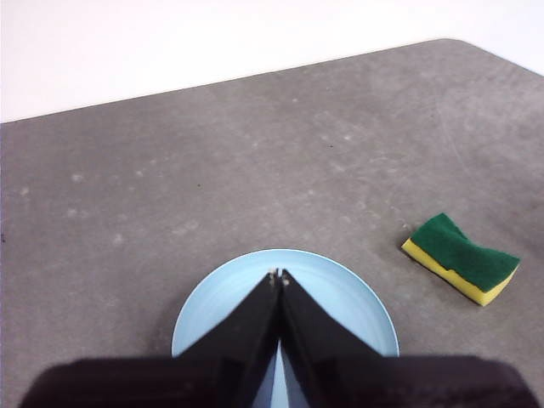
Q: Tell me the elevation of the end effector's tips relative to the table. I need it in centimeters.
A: I'd estimate 24.0 centimeters.
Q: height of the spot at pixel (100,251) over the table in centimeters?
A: Its height is 0.0 centimeters.
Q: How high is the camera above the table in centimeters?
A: It's 34.8 centimeters up.
